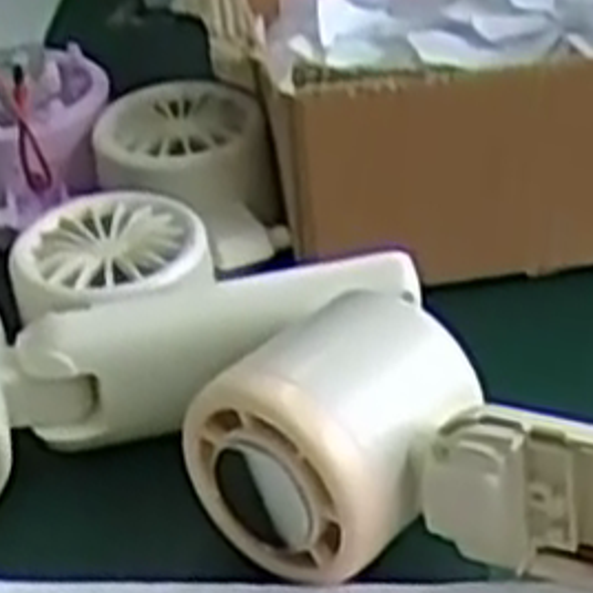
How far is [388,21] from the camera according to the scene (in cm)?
53.7

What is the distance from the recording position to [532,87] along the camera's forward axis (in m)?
0.42

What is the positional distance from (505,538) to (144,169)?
0.557 feet

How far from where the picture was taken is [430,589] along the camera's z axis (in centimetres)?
35.7

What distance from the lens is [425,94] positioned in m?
0.42

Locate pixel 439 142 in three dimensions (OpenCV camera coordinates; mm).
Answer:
(41, -44, 435)

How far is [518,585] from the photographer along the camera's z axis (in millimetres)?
352

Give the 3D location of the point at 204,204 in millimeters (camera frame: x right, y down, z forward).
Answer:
(-27, -27, 452)

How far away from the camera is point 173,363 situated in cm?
39.5

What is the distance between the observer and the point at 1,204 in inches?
18.95

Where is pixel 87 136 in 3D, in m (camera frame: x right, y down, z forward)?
(-0.064, -0.049, 0.480)

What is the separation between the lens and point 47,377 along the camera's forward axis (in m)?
0.39

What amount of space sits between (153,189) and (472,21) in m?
0.14

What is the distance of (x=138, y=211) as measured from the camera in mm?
437

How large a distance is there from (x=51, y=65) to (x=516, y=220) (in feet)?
0.52
